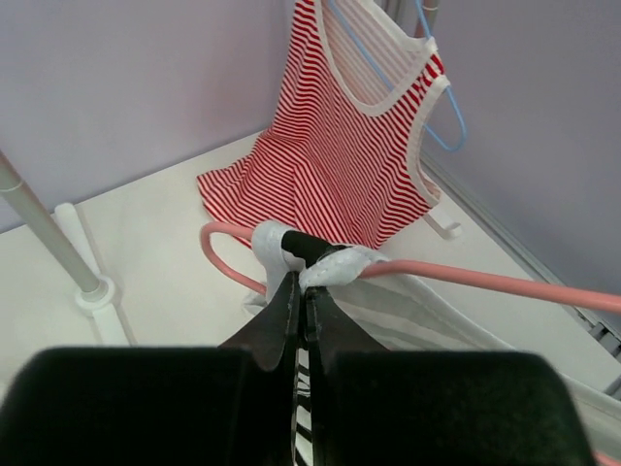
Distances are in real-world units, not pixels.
For the log: distance between pixel 42,68 and pixel 228,69? A rough figure will do. Answer: 10 inches
Under 16 inches from the camera, pixel 331,144? Reply YES or NO. Answer: NO
How far does the camera sit from pixel 58,255? A rough figure will do. Answer: 17 inches
